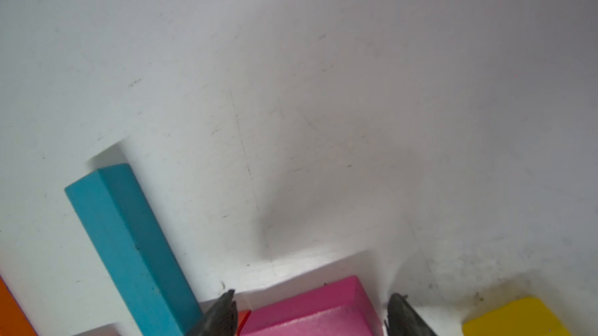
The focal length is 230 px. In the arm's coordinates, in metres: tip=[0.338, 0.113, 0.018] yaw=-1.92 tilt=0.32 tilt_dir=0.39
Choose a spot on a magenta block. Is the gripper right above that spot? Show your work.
Magenta block: at (310, 333)
Where the gripper would land: (304, 305)
Error right in the picture ≈ 0.003 m
Error up in the picture ≈ -0.009 m
Picture right, in the arm's axes = (cos(yaw), sin(yaw)) = (cos(-1.92), sin(-1.92)) = (-0.342, -0.940)
Picture up, in the arm's axes = (-sin(yaw), cos(yaw)) = (0.940, -0.342)
Move = error right × picture right + error up × picture up = 0.003 × (-0.342, -0.940) + (-0.009) × (0.940, -0.342) = (-0.009, 0.000) m
Goal = tip + move = (0.338, 0.113) + (-0.009, 0.000) = (0.329, 0.113) m
Distance to move = √((-0.009)² + 0.000²) = 0.009 m
Lined up (within 0.02 m)? 0.009 < 0.02, so yes
